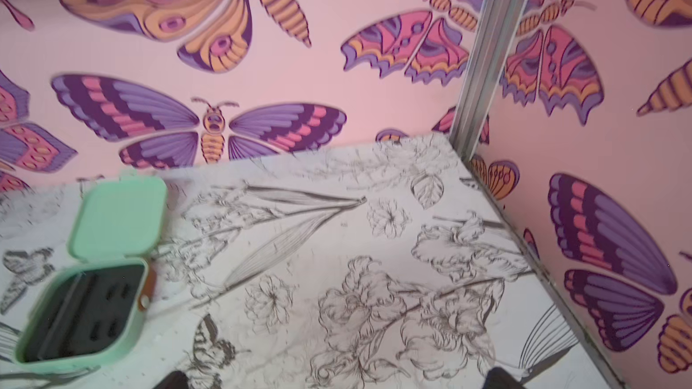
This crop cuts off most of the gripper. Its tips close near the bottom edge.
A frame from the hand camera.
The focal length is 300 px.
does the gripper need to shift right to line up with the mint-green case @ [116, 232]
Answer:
No
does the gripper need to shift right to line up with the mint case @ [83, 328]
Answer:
No
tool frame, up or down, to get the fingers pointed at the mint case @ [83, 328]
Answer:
Down
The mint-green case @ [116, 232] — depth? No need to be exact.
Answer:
36 cm
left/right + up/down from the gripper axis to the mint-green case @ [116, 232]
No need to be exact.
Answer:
Left: 27 cm, down: 9 cm
